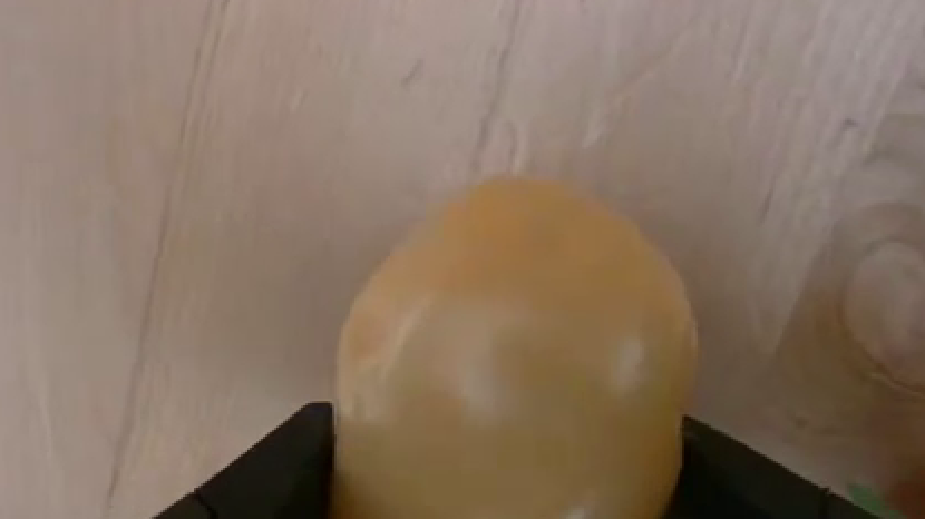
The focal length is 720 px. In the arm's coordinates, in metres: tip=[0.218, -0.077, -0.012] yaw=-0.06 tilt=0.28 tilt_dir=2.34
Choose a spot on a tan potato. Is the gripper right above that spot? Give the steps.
Tan potato: pixel (513, 410)
Going straight down, the gripper lands at: (463, 433)
Offset right in the image ≈ 0.009 m
Offset up in the image ≈ 0.015 m
Image right, in the arm's axes = (cos(yaw), sin(yaw)) = (cos(-0.06), sin(-0.06)) = (0.998, -0.060)
Image up, in the arm's axes = (-sin(yaw), cos(yaw)) = (0.060, 0.998)
Move = offset right × image right + offset up × image up = 0.009 × (0.998, -0.060) + 0.015 × (0.060, 0.998) = (0.010, 0.014) m
Target = tip + move = (0.218, -0.077) + (0.010, 0.014) = (0.228, -0.063) m
Distance to move = √(0.010² + 0.014²) = 0.017 m
Lined up (within 0.02 m)? 0.017 < 0.02, so yes
